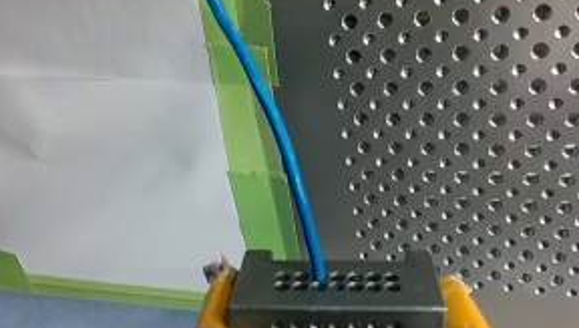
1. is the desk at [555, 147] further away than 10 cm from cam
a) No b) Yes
b
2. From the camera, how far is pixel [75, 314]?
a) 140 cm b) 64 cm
b
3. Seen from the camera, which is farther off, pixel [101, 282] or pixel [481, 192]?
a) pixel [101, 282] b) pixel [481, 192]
a
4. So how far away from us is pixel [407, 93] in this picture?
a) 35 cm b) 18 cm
a
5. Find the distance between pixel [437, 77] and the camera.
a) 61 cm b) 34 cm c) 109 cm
b
